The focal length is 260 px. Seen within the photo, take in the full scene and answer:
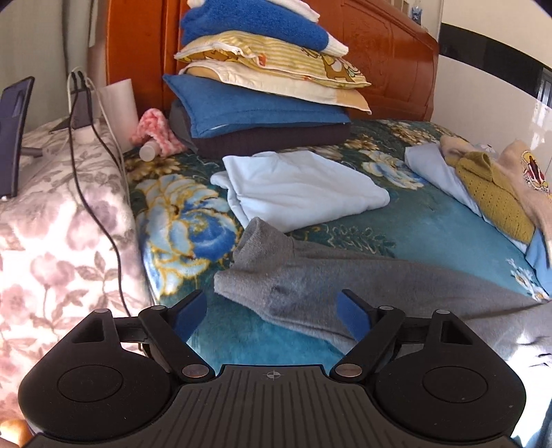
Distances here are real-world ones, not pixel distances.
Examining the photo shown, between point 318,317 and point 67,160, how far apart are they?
375 millimetres

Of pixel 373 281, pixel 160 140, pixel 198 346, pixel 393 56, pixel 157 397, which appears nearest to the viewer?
pixel 157 397

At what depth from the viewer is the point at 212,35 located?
35.1 cm

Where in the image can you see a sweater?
(345, 286)

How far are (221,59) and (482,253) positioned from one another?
580 mm

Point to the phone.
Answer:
(13, 135)

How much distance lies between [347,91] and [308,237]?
0.403 metres

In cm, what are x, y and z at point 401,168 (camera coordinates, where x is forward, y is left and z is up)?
(60.3, -33.6, 17.7)

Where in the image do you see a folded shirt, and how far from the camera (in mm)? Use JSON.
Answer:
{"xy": [297, 190], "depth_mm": 360}

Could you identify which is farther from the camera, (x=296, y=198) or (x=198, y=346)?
(x=296, y=198)

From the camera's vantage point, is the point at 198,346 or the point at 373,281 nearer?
the point at 198,346

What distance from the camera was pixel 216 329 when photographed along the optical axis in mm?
216

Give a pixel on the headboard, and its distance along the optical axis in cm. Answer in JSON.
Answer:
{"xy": [390, 61], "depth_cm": 85.7}

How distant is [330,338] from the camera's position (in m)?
0.204

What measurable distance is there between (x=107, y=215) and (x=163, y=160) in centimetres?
23.1

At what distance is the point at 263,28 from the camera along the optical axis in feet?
1.125

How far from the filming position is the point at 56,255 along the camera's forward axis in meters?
0.207

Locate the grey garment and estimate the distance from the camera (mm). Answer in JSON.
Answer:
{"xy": [362, 286], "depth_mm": 240}

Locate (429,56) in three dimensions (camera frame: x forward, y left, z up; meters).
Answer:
(1.029, -0.919, 1.055)

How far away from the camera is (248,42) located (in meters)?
0.328

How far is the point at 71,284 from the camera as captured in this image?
0.233 m

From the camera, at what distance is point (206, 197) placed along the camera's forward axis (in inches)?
14.16
